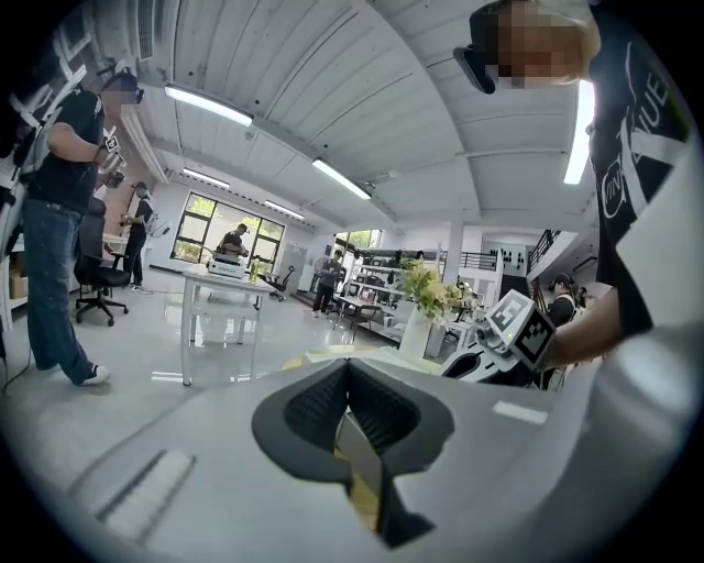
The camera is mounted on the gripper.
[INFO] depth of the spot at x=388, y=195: 3.34 m
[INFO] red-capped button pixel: not in this picture
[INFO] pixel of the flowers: x=424, y=291
